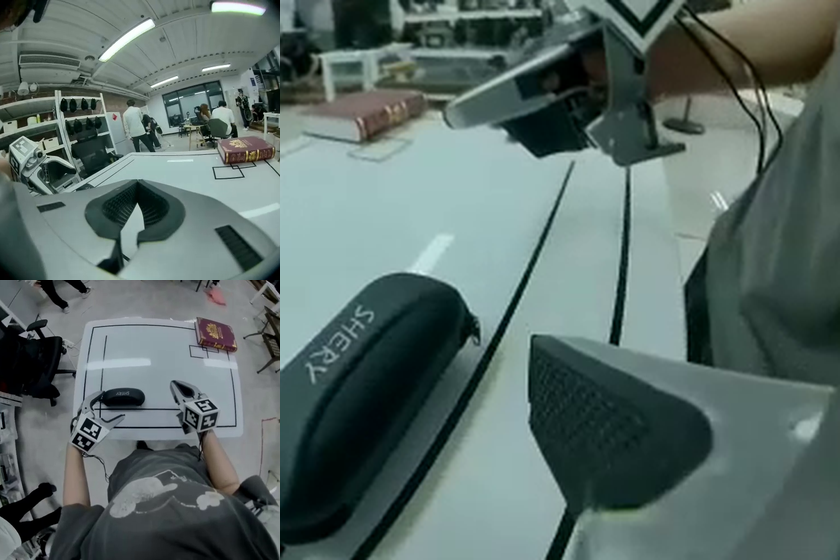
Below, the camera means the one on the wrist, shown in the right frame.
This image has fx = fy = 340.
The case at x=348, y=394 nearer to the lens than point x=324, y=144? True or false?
true
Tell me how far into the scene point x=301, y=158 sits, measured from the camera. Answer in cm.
38.8
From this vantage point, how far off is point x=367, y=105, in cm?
48.2
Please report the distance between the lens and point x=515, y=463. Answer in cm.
19.1
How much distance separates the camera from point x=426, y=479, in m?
0.170
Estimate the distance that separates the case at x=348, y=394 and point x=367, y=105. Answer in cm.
54.8
